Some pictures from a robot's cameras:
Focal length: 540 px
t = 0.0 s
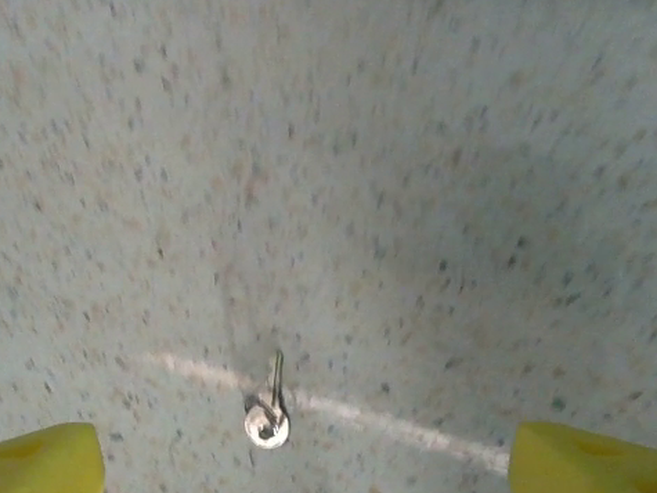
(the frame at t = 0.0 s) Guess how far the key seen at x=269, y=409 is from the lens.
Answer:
0.172 m
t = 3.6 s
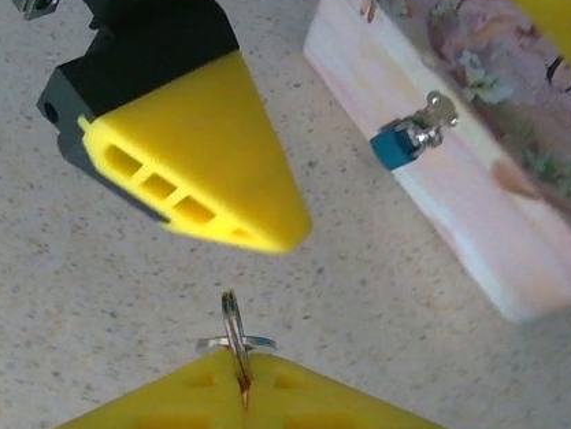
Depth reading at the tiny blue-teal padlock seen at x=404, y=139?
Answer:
0.323 m
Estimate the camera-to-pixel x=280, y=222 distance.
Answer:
0.146 m
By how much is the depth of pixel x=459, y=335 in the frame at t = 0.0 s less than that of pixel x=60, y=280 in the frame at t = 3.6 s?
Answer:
0.128 m
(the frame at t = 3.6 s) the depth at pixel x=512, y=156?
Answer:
0.279 m
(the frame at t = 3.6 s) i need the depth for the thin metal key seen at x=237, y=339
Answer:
0.090 m
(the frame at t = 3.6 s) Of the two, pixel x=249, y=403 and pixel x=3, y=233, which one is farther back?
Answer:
Pixel x=3, y=233
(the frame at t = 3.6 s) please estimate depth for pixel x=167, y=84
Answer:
0.141 m
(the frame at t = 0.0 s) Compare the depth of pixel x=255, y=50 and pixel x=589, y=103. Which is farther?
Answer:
Pixel x=255, y=50
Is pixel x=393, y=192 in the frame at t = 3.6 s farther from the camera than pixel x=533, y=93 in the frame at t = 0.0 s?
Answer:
Yes
